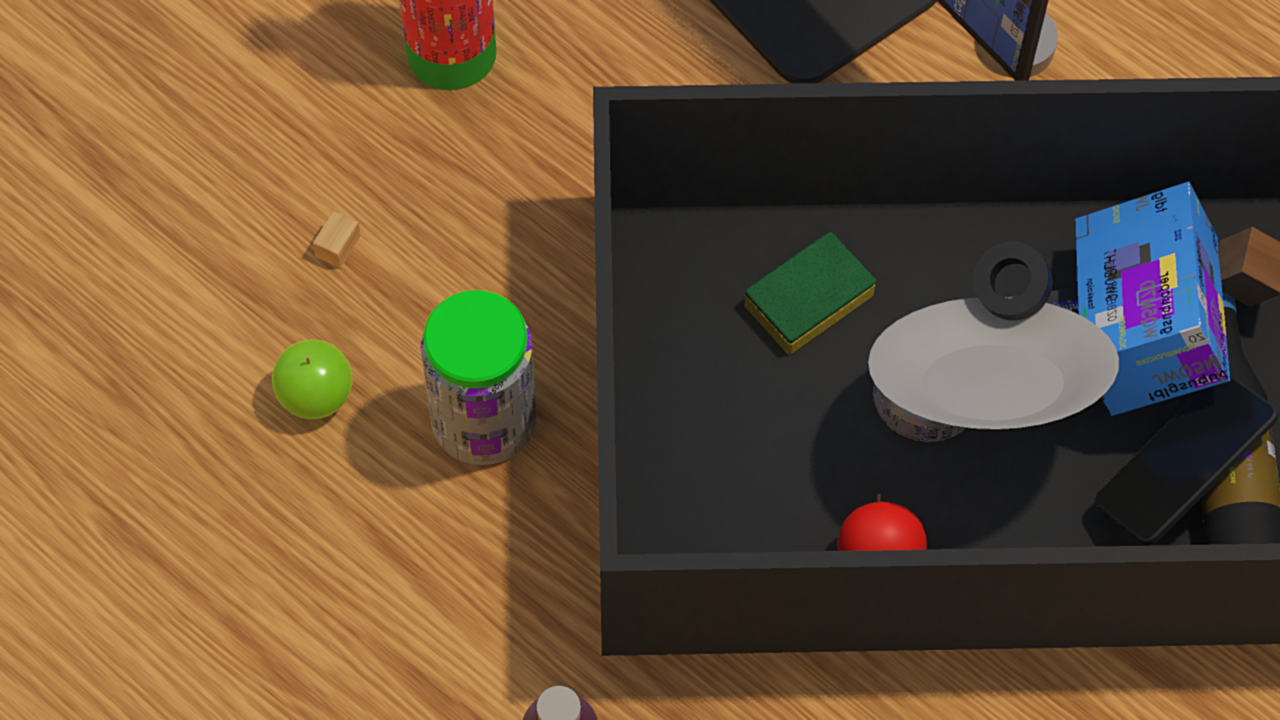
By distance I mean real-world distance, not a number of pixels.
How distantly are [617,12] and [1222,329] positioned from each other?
58.9 centimetres

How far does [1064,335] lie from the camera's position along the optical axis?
2.12 meters

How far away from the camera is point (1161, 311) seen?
6.847 feet

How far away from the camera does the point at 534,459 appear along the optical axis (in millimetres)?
2174

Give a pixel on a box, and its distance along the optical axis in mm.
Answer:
(1154, 295), 2103 mm

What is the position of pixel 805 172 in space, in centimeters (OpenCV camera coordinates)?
(13.3, -15.0, 222.7)

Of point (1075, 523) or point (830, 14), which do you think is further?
point (830, 14)

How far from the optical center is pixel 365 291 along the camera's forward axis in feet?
7.35

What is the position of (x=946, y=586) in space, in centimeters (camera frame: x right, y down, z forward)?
(22.0, 16.2, 198.9)

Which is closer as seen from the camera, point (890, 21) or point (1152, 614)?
point (1152, 614)

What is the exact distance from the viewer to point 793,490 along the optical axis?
216.0 centimetres

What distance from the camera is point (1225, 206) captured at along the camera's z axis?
2.28 metres

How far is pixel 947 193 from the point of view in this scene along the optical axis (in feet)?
7.42

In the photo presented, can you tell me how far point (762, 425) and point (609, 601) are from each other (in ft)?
0.82

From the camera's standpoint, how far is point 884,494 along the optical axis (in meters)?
2.16

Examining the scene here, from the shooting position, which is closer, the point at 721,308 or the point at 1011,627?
the point at 1011,627

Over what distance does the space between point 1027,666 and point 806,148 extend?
17.35 inches

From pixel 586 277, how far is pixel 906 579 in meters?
0.42

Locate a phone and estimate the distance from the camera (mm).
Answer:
[1185, 459], 2104 mm
